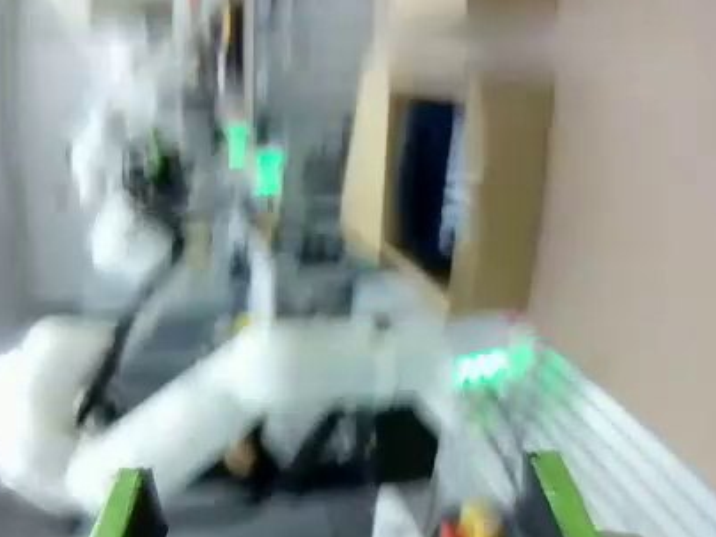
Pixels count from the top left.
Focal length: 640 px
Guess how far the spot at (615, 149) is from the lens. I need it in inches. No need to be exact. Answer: around 18 in
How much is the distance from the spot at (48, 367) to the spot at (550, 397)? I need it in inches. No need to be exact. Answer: around 28 in
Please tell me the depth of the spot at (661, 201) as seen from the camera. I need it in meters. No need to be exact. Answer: around 0.42 m
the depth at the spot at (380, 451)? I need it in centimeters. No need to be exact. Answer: around 239 cm
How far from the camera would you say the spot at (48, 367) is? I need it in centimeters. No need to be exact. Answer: around 86 cm
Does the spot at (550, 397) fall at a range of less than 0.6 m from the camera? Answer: no
